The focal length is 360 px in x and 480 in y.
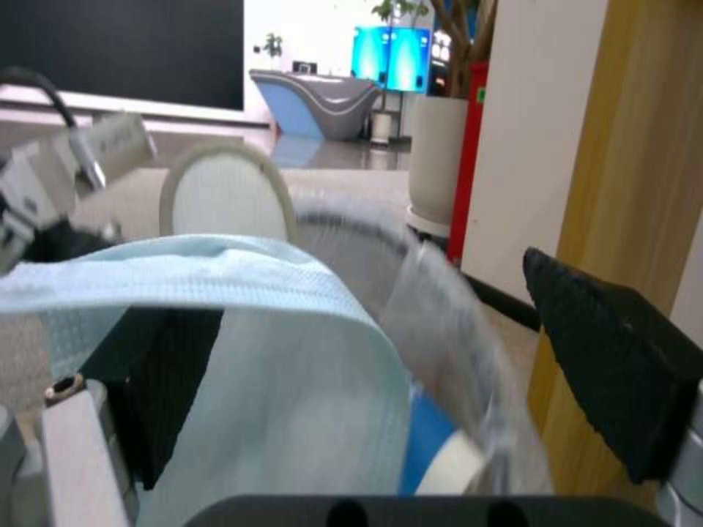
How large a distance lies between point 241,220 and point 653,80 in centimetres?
37.1

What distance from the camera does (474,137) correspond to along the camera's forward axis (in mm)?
1312

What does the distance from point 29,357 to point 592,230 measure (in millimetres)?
890

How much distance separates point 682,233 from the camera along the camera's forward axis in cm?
52.9

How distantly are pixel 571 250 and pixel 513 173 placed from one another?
2.580 ft

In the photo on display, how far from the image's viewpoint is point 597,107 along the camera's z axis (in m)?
0.302

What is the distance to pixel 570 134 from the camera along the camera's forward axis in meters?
0.903

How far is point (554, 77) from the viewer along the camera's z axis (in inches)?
36.48

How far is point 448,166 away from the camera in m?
1.519

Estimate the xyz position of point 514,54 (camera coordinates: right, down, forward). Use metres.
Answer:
(0.470, -0.452, 1.013)

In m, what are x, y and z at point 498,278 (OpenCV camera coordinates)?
(0.461, 0.035, 1.108)

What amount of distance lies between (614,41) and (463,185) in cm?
110.5

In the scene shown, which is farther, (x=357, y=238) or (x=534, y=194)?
(x=534, y=194)

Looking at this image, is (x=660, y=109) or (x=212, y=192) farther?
(x=660, y=109)

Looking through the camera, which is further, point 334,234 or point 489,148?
point 489,148

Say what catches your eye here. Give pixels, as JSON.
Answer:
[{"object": "mask", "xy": [220, 293]}]

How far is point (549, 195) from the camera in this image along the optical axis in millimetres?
963

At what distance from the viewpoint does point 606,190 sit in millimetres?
318
